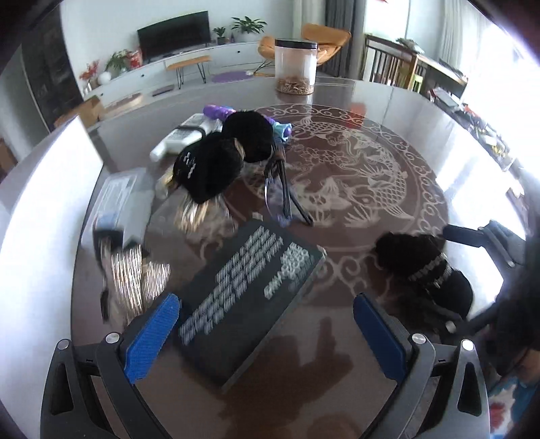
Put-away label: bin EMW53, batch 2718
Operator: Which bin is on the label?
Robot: EMW53
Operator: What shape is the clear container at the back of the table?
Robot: A cylinder
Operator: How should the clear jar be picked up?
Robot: Grip it gently around its sides and keep it upright.
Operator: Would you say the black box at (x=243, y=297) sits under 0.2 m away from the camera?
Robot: yep
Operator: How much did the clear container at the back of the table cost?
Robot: The photo can't show what it cost, so I can't tell.
